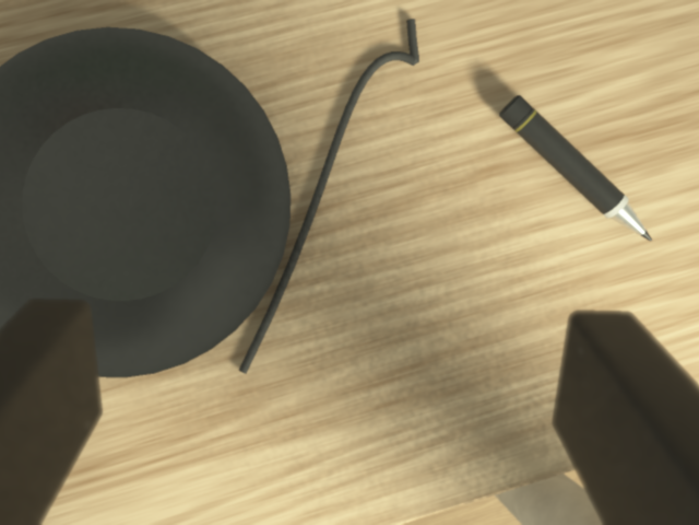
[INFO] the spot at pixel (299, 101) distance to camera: 15.3 inches
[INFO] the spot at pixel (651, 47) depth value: 16.2 inches
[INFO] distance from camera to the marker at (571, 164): 15.4 inches
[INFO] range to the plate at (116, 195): 14.8 inches
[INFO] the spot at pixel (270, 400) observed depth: 15.3 inches
